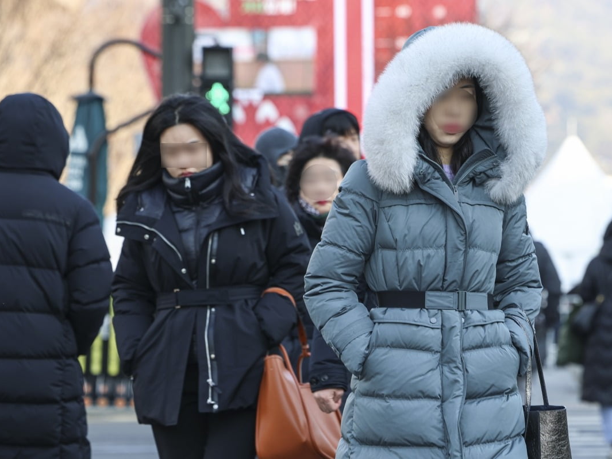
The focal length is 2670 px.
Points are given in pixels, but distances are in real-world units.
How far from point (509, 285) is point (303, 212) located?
4.17 meters

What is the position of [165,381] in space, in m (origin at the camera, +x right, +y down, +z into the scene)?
(-0.55, 0.59, 10.44)

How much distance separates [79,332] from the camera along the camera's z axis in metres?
10.8

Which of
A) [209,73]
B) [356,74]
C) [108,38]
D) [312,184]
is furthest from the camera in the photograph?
[108,38]

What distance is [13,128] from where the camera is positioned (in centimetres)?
1061

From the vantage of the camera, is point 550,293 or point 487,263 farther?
point 550,293

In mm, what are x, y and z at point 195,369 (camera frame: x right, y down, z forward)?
(-439, 554, 10561)

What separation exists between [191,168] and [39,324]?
38.0 inches

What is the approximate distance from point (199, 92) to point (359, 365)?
1615 cm

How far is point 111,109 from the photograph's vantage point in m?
73.2

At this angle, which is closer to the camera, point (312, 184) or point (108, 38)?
point (312, 184)

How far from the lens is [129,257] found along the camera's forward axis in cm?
1099

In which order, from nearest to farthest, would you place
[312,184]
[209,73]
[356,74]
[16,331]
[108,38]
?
[16,331] < [312,184] < [209,73] < [356,74] < [108,38]

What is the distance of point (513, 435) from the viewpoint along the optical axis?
8.45 meters

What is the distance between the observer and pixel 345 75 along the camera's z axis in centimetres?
4085

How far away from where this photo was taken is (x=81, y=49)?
195ft

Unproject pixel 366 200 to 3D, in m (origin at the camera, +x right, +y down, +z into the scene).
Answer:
(0.19, -0.09, 8.47)

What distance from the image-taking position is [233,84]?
24.6 m

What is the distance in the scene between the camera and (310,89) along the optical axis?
1588 inches

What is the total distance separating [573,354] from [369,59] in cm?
1908

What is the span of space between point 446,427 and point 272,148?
9.14m

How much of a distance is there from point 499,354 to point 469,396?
21 centimetres
